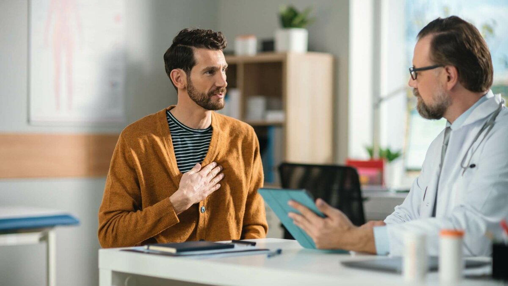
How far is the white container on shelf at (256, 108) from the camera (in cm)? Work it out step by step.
Edge pixels: (256, 96), (256, 121)
Actual size ≈ 17.2 cm
Apparent size = 121 − 96 = 25 px
Focal length ≈ 660 px
Distance = focal length × actual size ÷ apparent size = 660 × 17.2 ÷ 25 = 454.1 cm
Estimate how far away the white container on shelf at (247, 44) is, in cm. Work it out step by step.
Edge pixels: (234, 45), (257, 45)
Actual size ≈ 15.7 cm
Apparent size = 257 − 234 = 23 px
Distance = focal length × actual size ÷ apparent size = 660 × 15.7 ÷ 23 = 450.5 cm
